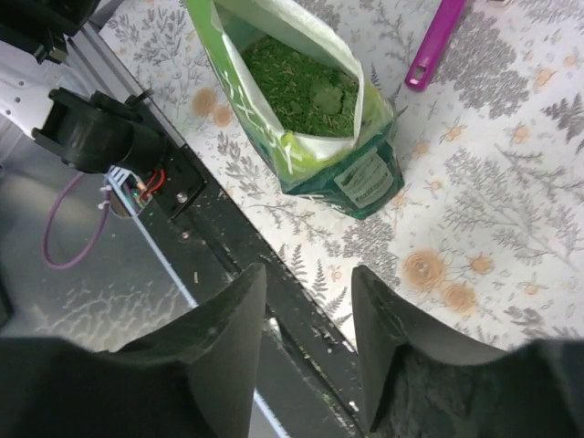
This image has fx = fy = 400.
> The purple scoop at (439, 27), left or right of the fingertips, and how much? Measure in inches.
5.0 in right, more or less.
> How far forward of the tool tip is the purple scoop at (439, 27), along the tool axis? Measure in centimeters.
31.6 cm forward.
